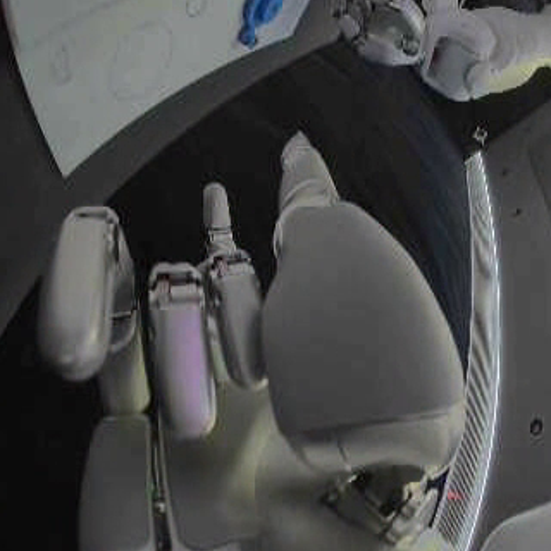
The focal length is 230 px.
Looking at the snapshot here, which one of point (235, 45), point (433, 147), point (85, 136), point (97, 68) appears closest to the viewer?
point (97, 68)

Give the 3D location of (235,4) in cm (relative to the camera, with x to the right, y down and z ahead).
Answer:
(-4.2, -21.8, 16.7)

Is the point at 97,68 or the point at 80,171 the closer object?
the point at 97,68

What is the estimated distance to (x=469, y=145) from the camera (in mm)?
2117

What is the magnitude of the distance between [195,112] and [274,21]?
0.525 feet

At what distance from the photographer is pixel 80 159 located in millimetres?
148

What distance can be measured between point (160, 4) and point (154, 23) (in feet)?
0.044

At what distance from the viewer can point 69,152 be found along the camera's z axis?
0.435ft

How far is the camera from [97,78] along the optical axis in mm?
111

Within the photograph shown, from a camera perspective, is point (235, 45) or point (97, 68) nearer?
point (97, 68)

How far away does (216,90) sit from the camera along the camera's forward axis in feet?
0.954

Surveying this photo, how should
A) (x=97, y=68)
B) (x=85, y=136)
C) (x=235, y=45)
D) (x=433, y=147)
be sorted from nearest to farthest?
(x=97, y=68) → (x=85, y=136) → (x=235, y=45) → (x=433, y=147)

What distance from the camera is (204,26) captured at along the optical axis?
0.162 m

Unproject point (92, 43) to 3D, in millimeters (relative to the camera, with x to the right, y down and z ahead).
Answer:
(-117, -112, 88)

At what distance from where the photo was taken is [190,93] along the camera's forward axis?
0.245m

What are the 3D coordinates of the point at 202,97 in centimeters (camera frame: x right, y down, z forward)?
(-10.3, -19.7, 27.5)

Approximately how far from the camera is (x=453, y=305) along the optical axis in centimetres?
117.9

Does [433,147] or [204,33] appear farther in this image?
[433,147]

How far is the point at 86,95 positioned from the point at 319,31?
0.542 metres

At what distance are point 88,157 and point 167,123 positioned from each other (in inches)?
4.65

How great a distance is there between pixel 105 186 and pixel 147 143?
68mm

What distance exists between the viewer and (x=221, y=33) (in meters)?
0.190

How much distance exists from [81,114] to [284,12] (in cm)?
29.4
